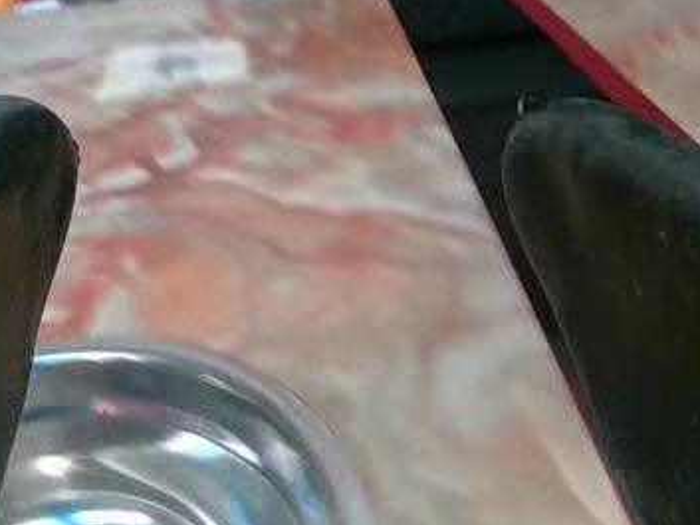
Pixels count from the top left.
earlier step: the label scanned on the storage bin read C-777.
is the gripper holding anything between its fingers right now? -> no, nothing
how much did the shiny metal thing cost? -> i can't tell its price from the photo.
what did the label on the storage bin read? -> the storage bin's label read C-777.
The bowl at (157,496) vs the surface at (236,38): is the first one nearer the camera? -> yes
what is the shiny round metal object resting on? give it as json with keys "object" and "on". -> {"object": "shiny round metal object", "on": "marbled surface"}
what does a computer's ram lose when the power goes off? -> the data stored in it
